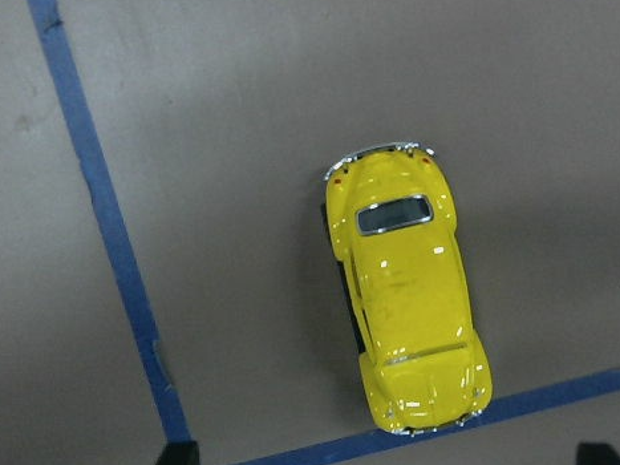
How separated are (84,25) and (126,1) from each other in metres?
0.018

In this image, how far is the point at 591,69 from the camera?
0.723 ft

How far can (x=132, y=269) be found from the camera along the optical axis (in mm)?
240

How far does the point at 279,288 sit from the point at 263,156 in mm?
51

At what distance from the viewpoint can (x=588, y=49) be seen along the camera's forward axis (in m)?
0.219

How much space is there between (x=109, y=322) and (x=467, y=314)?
0.137m

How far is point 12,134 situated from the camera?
23.4 cm

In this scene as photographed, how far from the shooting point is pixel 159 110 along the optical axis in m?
0.230

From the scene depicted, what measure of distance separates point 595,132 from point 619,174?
0.74 inches

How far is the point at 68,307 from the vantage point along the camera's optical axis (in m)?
0.244

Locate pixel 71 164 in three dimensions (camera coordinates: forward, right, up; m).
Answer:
(0.235, -0.090, 0.026)

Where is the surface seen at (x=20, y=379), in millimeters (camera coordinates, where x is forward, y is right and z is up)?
(249, -115, -59)

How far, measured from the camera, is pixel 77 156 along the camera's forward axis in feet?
0.768

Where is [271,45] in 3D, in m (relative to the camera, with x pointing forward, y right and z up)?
(0.224, -0.014, 0.068)

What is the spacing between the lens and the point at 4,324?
0.246 meters

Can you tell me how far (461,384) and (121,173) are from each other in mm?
147

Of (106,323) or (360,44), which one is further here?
(106,323)

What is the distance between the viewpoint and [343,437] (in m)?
0.247

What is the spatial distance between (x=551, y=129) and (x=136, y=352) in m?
0.181

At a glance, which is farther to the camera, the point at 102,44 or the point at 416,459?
the point at 416,459

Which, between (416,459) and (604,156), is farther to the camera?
(416,459)
